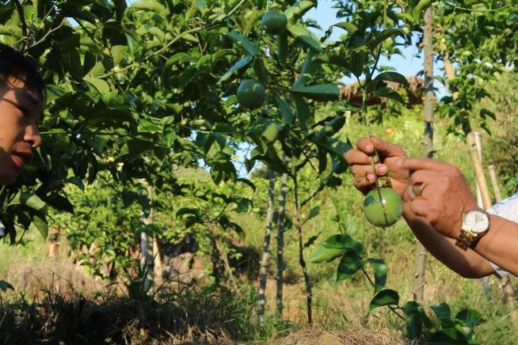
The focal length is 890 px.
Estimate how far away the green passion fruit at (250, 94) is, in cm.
206.4
